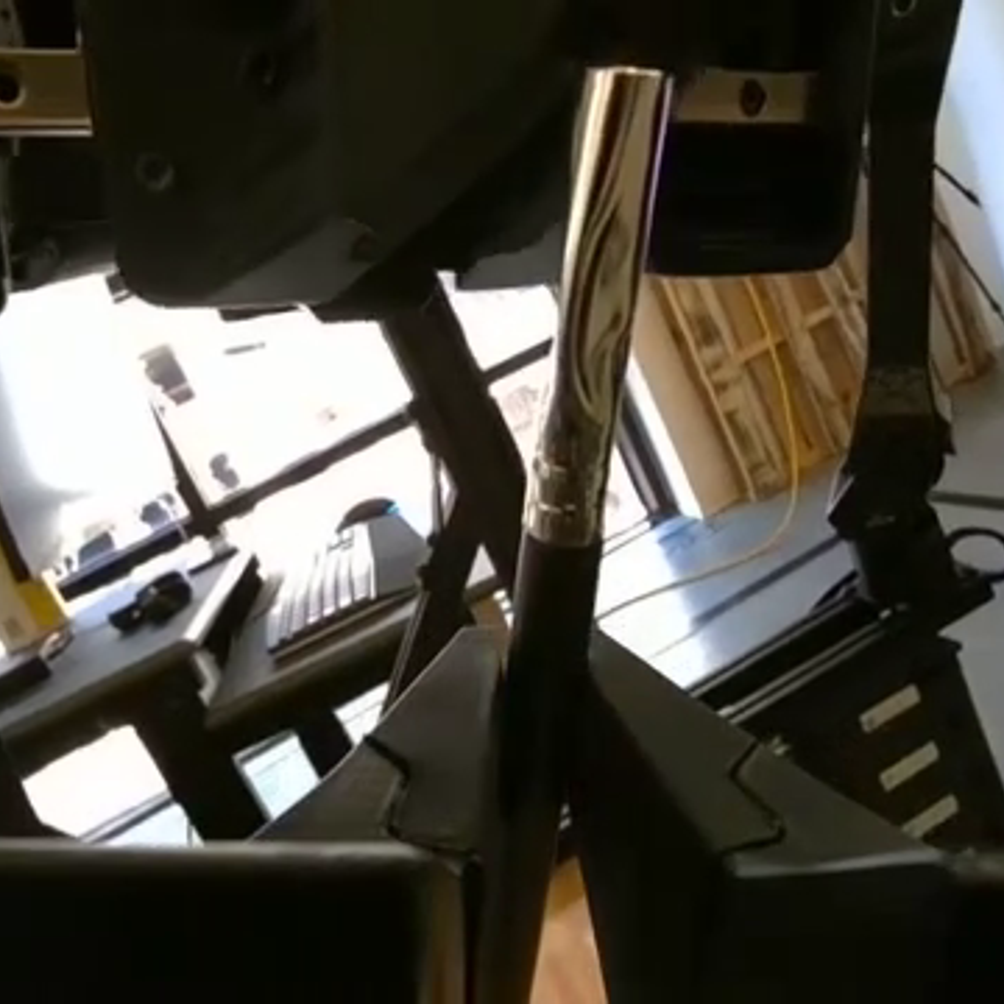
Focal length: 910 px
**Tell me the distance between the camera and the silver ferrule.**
7 cm.

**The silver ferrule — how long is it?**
4 cm.

